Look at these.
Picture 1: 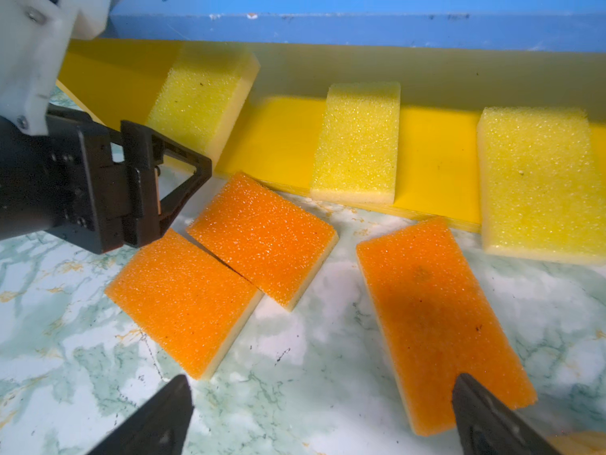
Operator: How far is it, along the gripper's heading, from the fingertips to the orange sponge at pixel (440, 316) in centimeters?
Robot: Estimated 7.3 centimetres.
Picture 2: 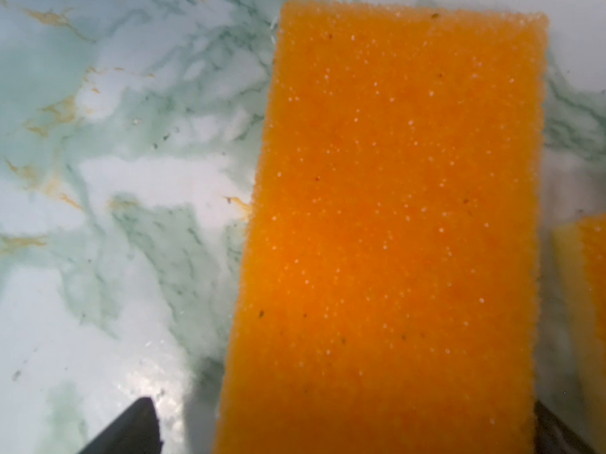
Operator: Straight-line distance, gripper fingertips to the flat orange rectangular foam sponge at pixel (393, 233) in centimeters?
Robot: My estimate: 4.7 centimetres.
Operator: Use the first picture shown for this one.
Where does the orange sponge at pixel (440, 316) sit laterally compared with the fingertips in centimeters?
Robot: Maybe 8.2 centimetres to the right.
